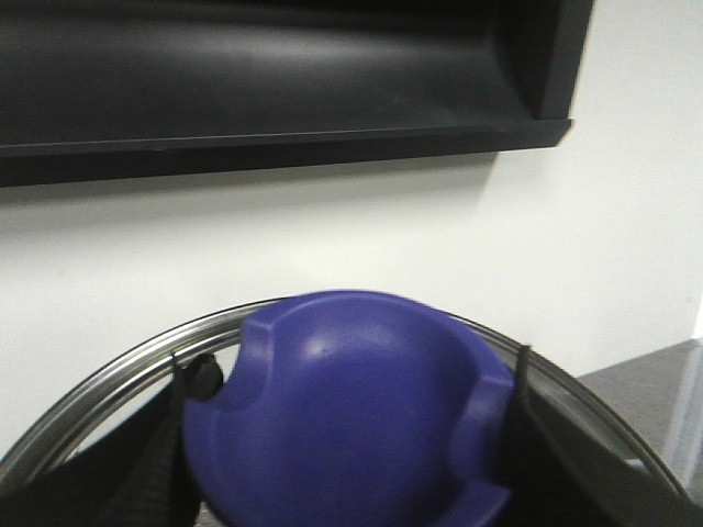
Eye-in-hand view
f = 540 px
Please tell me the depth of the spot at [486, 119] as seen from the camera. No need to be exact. 42 centimeters
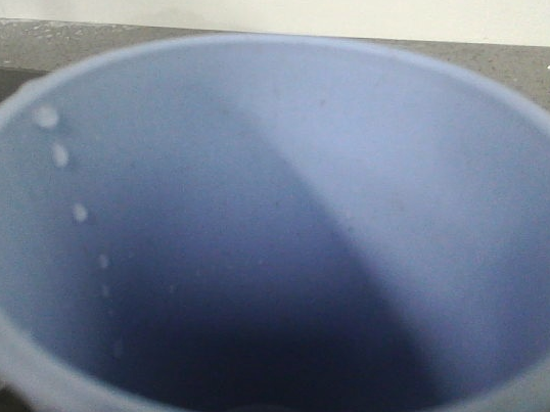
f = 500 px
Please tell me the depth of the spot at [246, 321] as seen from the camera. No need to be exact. 13 centimeters
